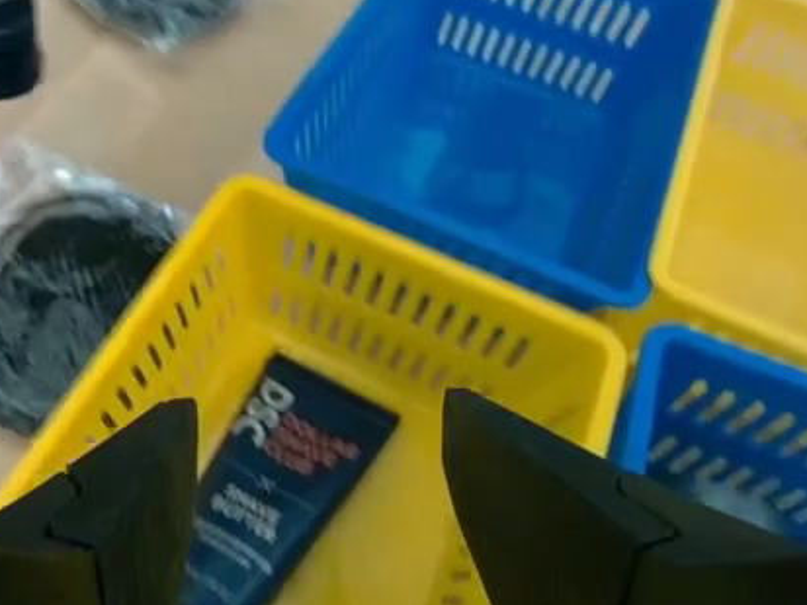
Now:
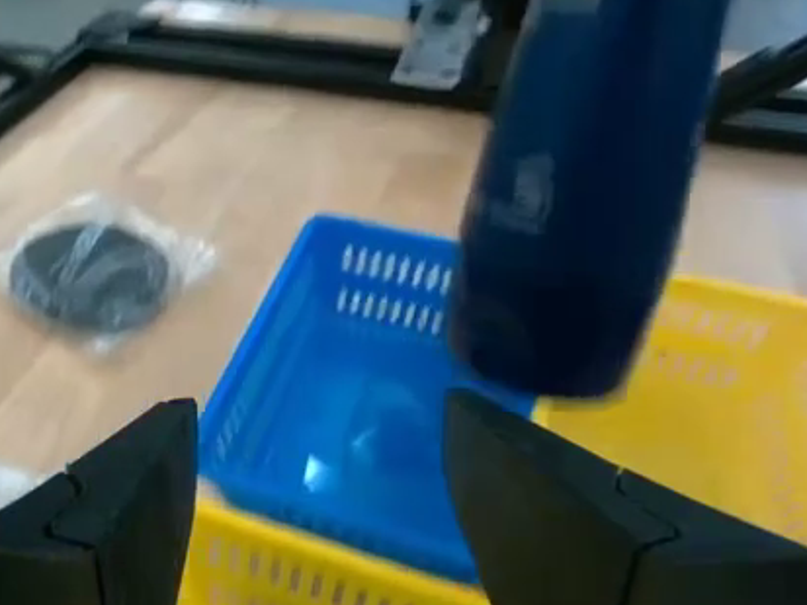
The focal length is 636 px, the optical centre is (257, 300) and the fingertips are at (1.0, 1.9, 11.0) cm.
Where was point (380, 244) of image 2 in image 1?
out of view
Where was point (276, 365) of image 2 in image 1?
[365, 80]
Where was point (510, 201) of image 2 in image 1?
out of view
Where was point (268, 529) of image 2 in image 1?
[333, 216]
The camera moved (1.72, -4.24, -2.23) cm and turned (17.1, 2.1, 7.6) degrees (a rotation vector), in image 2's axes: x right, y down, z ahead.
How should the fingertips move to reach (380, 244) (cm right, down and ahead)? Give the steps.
Match in image 1: out of view, so can't triangulate
Depth ≈ 30.6 cm
Right of the camera = (x - centre x) * depth / focal length = (380 - 257) * 30.6 / 636 = 5.9 cm
Down from the camera = (y - centre y) * depth / focal length = (244 - 300) * 30.6 / 636 = -2.7 cm
From the fingertips = (right, down, depth) - fingertips = (5.9, -2.7, 30.6) - (1.0, 1.9, 11.0) = (4.9, -4.6, 19.6) cm
Is that point where the fingertips would close? no
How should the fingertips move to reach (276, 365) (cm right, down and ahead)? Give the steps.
Match in image 1: (365, 80)
Lens distortion: small
Without the rotation = (365, 80) rotated by (-17.1, -2.1, -7.6) degrees = (320, 268)
Disparity in y = 268 - 365 = -97 px
Pixels from centre = 268 - 300 = -32 px
Depth = (focal length * move down - pixels from centre * move ahead) / disparity = (636 * (-4.24) - (-32) * (-2.23)) / (-97) = (-2696.64 - 71.36) / (-97) = -2768 / (-97) = 28.5 cm
Right of the camera = (x - centre x) * depth / focal length = (276 - 257) * 28.5 / 636 = 0.9 cm
Down from the camera = (y - centre y) * depth / focal length = (365 - 300) * 28.5 / 636 = 2.9 cm
From the fingertips = (right, down, depth) - fingertips = (0.9, 2.9, 28.5) - (1.0, 1.9, 11.0) = (-0.1, 1.0, 17.5) cm
Is that point where the fingertips would close? no
